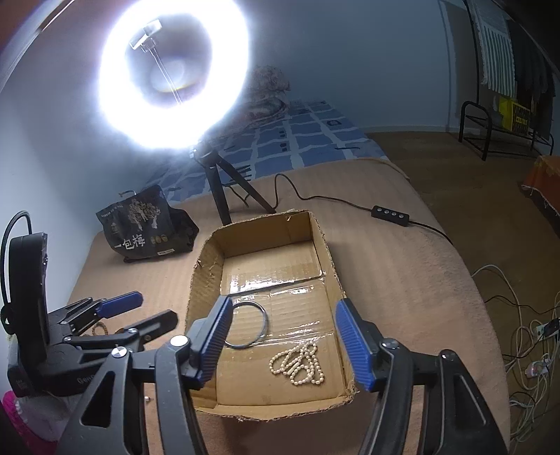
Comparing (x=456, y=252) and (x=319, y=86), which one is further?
(x=319, y=86)

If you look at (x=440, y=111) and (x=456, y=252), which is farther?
(x=440, y=111)

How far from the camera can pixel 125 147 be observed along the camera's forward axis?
74.0 cm

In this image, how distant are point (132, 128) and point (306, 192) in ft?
1.219

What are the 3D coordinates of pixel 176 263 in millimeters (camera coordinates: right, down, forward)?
(-214, 40, 398)

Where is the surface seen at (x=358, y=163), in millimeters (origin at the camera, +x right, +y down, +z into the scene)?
(197, -205, 500)

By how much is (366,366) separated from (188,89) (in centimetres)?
34.8

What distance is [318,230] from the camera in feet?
0.925

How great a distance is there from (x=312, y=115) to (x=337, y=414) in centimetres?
117.3

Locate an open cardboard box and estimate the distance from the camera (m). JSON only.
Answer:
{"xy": [207, 266], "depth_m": 0.307}

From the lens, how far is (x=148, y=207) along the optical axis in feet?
1.172

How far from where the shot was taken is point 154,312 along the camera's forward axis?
321mm

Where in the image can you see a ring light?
(175, 74)

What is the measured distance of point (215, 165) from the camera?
0.329 meters

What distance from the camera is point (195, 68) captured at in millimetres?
199

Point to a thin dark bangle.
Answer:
[264,322]

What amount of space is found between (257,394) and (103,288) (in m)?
0.474

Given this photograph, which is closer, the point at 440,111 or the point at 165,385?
the point at 165,385

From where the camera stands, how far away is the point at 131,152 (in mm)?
781

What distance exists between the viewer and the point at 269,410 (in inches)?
6.82
